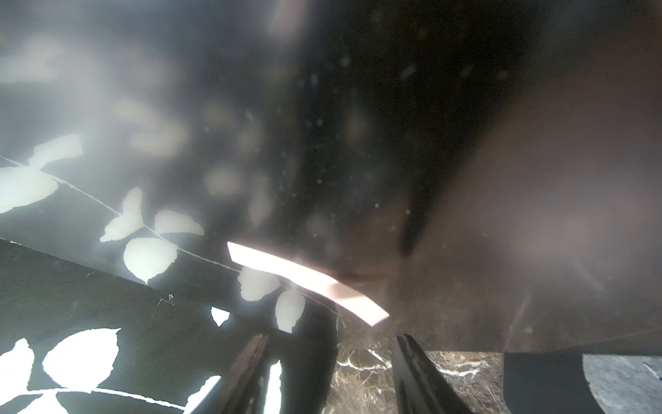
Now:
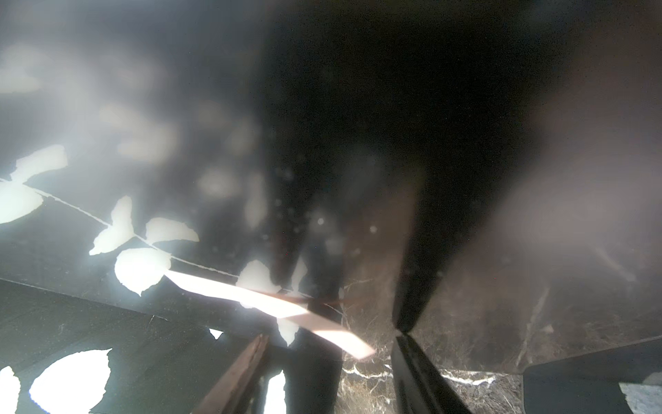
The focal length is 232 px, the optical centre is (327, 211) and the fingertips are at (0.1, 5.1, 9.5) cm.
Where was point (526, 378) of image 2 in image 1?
[506, 369]
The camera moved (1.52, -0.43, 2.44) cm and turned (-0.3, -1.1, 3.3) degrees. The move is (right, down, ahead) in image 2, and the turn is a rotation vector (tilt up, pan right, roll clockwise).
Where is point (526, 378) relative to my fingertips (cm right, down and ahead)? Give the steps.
Same point in image 1: (506, 369)
Lens distortion: small
Corrected for the turn = (506, 369) rotated by (0.3, 1.1, -3.3) degrees = (522, 359)
Shift in y = 359 - 378 = -19 px
Pixels from centre = 359 - 211 = 148 px
Depth = (focal length * move down - pixels from centre * move ahead) / shift = (232 * (-0.43) - 148 * 2.44) / (-19) = (-99.76 - 361.12) / (-19) = -460.88 / (-19) = 24.3 cm
Right of the camera ≈ 20.9 cm
Down from the camera ≈ 16.3 cm
From the fingertips = (right, down, depth) - fingertips = (20.9, 16.3, 24.3) - (0.1, 5.1, 9.5) = (20.8, 11.2, 14.8) cm
Between the fingers? no
